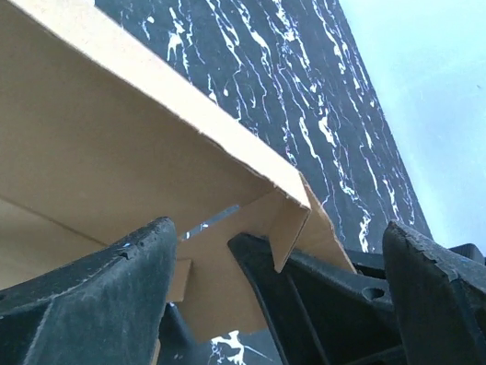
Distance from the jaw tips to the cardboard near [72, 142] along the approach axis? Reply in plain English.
To be level with the cardboard near [72, 142], the gripper must still advance 0.044 m.
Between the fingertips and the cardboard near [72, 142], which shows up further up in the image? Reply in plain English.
In the image, the cardboard near [72, 142] appears further up.
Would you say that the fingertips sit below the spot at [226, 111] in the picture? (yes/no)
Yes.
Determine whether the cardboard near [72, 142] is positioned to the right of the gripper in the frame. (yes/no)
No.
